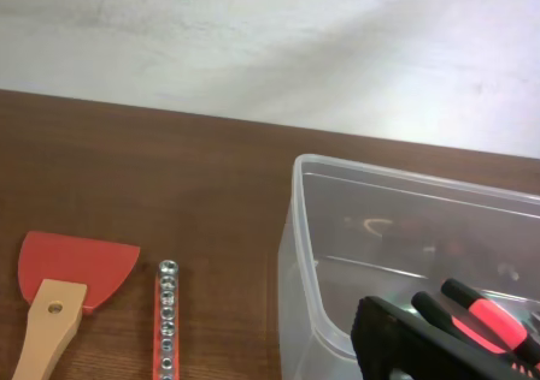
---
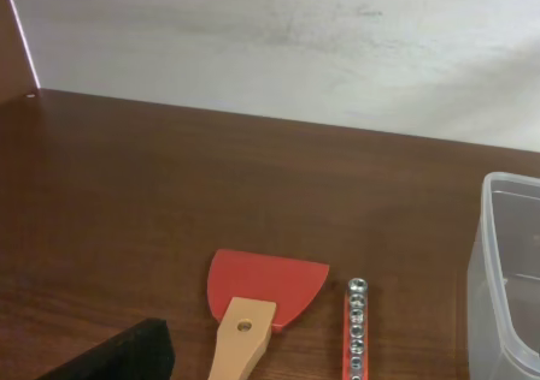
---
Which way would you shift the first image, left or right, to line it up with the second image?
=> Right
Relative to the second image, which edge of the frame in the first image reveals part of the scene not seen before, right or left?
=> Right
